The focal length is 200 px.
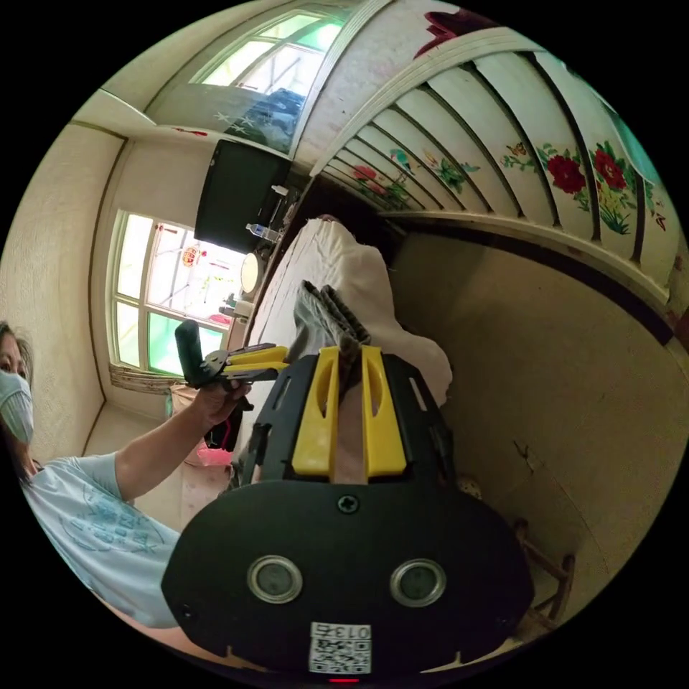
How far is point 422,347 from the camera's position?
9.72 inches

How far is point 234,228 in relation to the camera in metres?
1.21

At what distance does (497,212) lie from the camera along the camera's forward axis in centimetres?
42.8

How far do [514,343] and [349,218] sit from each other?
114.2 centimetres

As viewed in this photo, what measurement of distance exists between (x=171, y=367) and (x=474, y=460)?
9.615ft

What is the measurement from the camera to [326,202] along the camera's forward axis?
0.99 meters

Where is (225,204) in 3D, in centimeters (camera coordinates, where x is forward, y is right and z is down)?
(104.4, -85.4, -103.3)

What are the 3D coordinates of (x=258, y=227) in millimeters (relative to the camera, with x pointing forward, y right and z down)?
(1033, -534, -751)

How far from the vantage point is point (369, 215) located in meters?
1.14

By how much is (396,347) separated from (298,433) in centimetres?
17.7

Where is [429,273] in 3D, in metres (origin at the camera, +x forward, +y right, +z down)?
(1.035, 0.474, -0.435)

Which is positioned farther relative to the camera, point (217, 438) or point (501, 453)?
point (217, 438)

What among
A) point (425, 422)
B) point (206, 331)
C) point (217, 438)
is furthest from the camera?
point (206, 331)

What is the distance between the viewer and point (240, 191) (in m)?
0.99

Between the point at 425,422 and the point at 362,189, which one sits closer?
the point at 425,422

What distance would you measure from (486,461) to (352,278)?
0.81 meters

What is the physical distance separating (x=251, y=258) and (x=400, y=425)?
5.323 feet

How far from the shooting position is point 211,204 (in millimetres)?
1023

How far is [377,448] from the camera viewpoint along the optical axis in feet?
0.21

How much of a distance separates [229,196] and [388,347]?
156.6cm

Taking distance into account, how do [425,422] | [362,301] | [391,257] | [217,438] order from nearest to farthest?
[425,422] < [362,301] < [217,438] < [391,257]

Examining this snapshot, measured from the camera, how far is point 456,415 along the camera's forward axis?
2.470 ft

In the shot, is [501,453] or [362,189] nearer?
[501,453]
